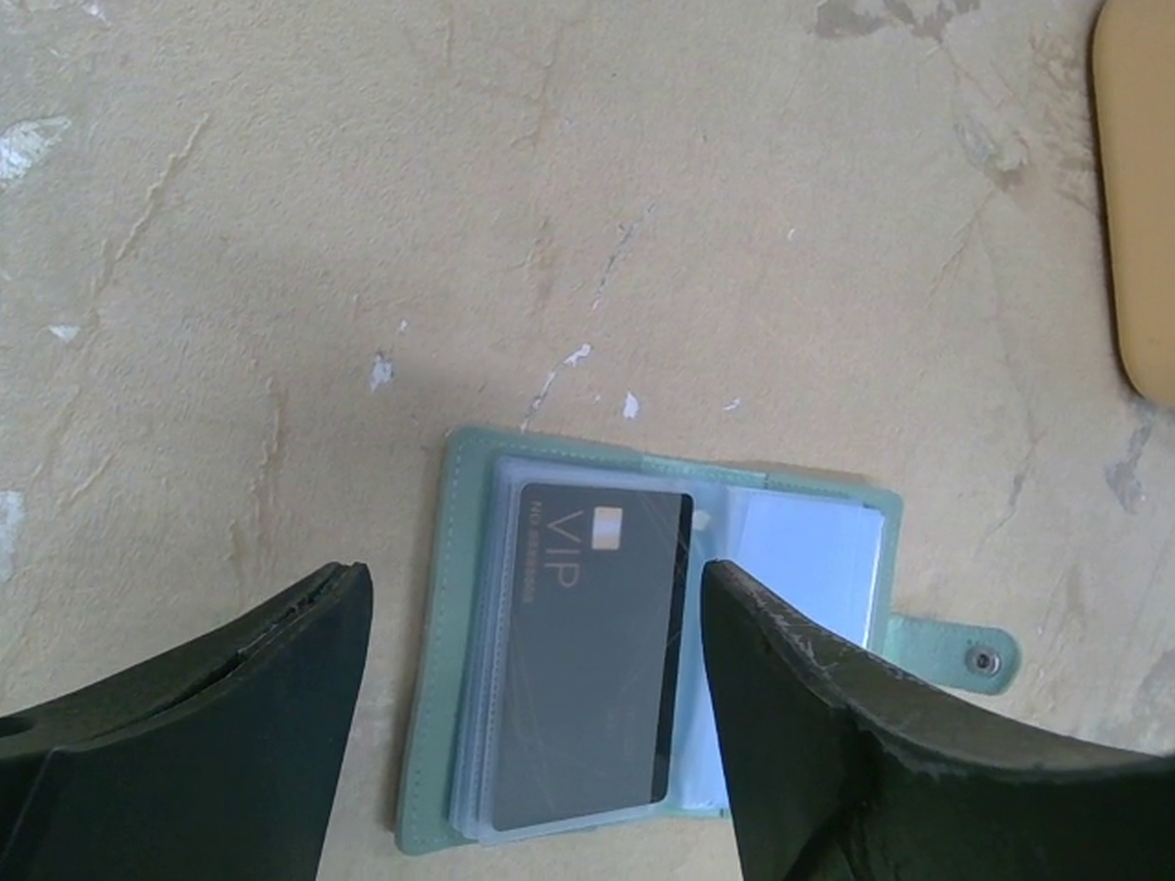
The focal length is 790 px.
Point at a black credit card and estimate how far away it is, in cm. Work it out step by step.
Location: (581, 762)
Edges: (575, 817), (605, 490)
Apparent size = sqrt((605 - 575)**2 + (817 - 490)**2) = 328 px
Physical size ~ 8.4 cm
Distance from the camera = focal length * physical size / apparent size = 790 * 8.4 / 328 = 20.2 cm
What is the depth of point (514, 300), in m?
0.203
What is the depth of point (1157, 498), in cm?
36.9
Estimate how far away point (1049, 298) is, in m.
0.319
